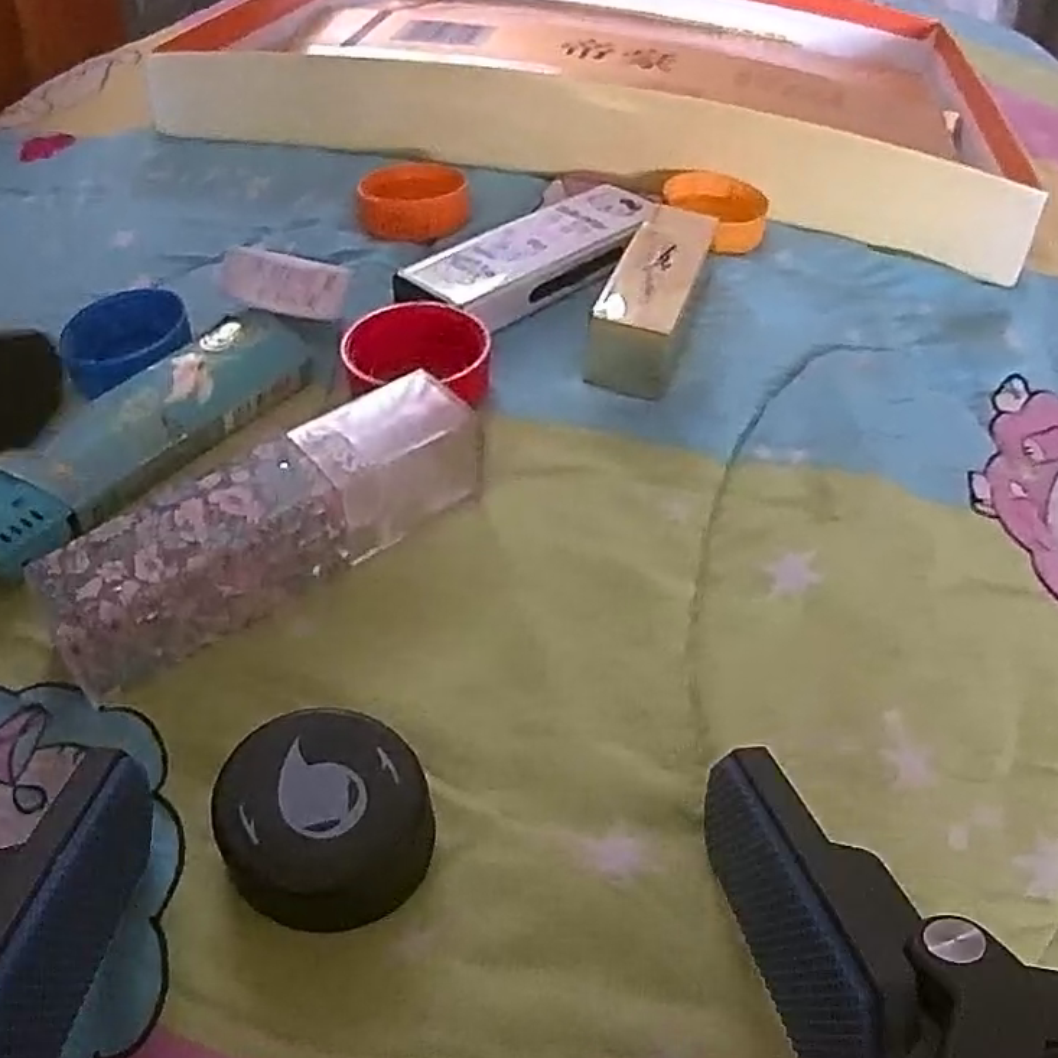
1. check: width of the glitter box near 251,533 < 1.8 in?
yes
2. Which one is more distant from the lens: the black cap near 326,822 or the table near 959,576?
table
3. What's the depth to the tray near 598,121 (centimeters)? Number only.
24.0
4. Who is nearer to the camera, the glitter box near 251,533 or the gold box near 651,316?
glitter box
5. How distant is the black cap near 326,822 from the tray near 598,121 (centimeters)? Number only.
21.2
